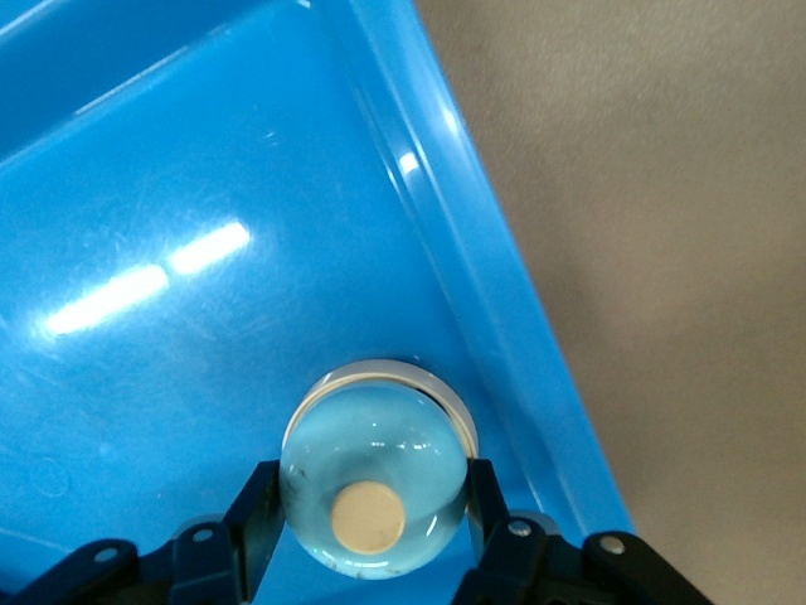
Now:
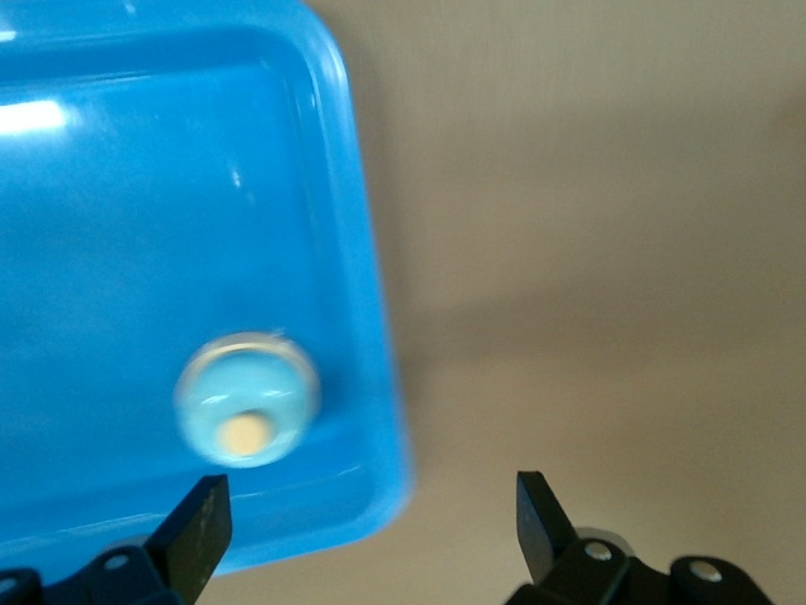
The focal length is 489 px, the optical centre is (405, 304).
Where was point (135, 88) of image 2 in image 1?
[152, 96]
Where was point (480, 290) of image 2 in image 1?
[687, 294]
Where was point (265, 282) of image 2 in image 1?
[342, 326]
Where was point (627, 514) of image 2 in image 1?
out of view
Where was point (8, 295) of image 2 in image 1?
[59, 379]
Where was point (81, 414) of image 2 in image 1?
[149, 525]
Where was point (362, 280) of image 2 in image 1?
[471, 293]
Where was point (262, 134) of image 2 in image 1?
[307, 114]
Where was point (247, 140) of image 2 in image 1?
[289, 128]
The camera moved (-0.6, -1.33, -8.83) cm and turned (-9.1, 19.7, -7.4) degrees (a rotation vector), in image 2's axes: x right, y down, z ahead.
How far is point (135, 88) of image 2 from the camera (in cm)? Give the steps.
Same point in image 1: (152, 96)
Lens distortion: small
Without the rotation = (152, 96) rotated by (9.1, -19.7, 7.4) degrees = (-118, -150)
Parallax in x = -118 − 135 = -253 px
Pixels from centre = -118 − 405 = -523 px
Depth = (focal length × move right − pixels from centre × move ahead) / parallax = (489 × (-0.6) − (-523) × (-8.83)) / (-253) = (-293.4 − 4618.09) / (-253) = -4911.49 / (-253) = 19.4 cm
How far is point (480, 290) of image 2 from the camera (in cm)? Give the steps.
Same point in image 1: (687, 294)
Lens distortion: small
Without the rotation = (687, 294) rotated by (9.1, -19.7, 7.4) degrees = (499, 243)
Parallax in y = 243 − 290 = -47 px
Pixels from centre = 243 − 304 = -61 px
Depth = (focal length × move down − pixels from centre × move ahead) / parallax = (489 × (-1.33) − (-61) × (-8.83)) / (-47) = (-650.37 − 538.63) / (-47) = -1189 / (-47) = 25.3 cm
